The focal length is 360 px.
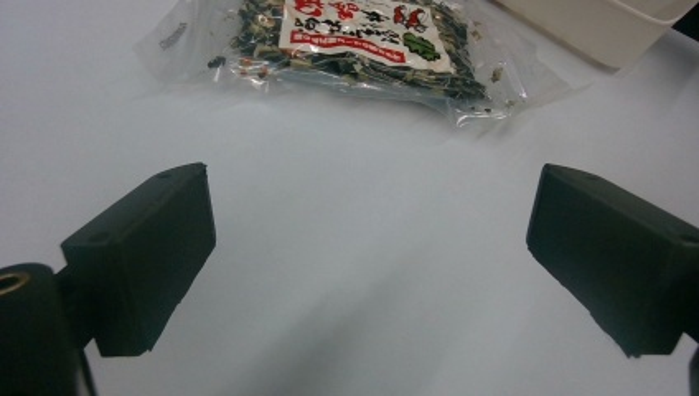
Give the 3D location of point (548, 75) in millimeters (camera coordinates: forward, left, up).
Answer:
(259, -145, 90)

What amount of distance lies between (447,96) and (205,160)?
151 millimetres

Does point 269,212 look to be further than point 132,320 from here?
Yes

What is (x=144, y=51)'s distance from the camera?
212 mm

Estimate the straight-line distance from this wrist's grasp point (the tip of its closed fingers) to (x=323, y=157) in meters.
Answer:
0.092

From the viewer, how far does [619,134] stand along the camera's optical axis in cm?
27.9

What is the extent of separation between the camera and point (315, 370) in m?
0.132

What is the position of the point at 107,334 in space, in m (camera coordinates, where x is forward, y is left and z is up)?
(0.062, 0.042, -0.024)

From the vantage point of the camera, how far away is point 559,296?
0.176 m

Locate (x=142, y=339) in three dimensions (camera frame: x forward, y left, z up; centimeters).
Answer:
(6.4, 3.7, -2.5)

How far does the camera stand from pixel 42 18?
21.3cm

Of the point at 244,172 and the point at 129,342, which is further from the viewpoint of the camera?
the point at 244,172

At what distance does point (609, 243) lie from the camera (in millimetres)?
70

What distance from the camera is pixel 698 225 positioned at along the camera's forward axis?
0.234m

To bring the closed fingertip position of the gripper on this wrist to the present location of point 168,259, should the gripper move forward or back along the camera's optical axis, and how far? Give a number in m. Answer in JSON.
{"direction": "back", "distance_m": 0.036}

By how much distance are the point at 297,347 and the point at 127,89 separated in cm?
16.5

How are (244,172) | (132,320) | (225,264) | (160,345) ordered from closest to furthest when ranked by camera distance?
(132,320) < (160,345) < (225,264) < (244,172)

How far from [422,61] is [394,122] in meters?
0.052

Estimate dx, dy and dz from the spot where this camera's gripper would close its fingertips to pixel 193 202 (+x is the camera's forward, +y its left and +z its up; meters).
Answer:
(-0.026, 0.040, -0.005)

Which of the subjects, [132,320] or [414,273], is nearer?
[132,320]

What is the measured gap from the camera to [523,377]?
14.8 centimetres

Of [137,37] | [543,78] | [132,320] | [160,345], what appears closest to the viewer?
[132,320]

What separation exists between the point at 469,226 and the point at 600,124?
0.181 metres

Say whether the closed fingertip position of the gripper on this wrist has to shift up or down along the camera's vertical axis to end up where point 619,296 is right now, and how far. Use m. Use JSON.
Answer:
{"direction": "down", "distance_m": 0.023}

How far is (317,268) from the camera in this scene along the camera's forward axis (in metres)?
0.156

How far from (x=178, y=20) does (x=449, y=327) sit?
247 millimetres

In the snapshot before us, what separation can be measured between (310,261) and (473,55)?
0.219m
